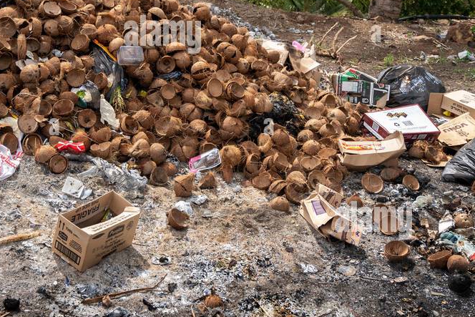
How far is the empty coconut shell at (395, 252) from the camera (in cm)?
426.2
